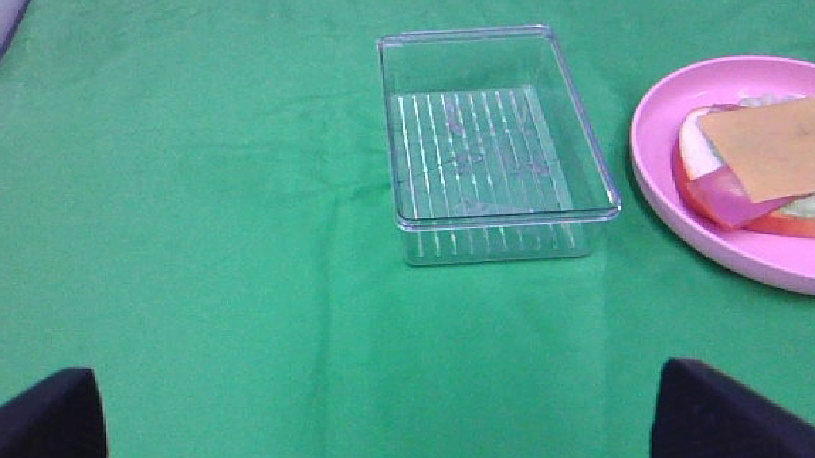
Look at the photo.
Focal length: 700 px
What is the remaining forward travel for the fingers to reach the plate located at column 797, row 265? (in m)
The plate located at column 797, row 265: 0.294 meters.

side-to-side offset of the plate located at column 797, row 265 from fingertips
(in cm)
From here, 26.4 centimeters to the right.

